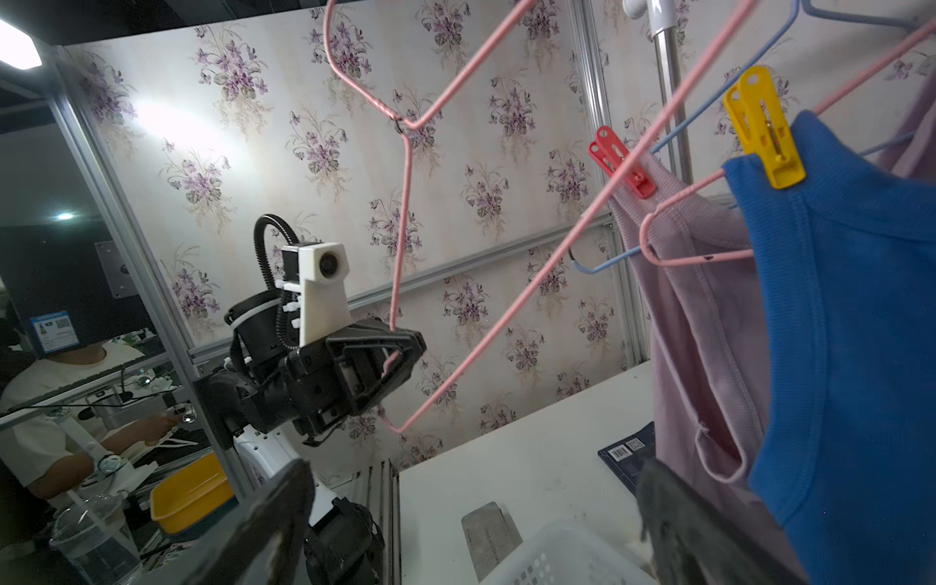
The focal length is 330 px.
Q: In a horizontally flipped copy of this photo, is the yellow clothespin at x=765, y=137 to the right or left of the red clothespin at x=609, y=151?
A: Left.
Q: Project the centers of the yellow clothespin at x=765, y=137 and the red clothespin at x=609, y=151 onto the image's horizontal axis. Which end of the resulting interval, right or left, comes from the yellow clothespin at x=765, y=137?
A: Right.
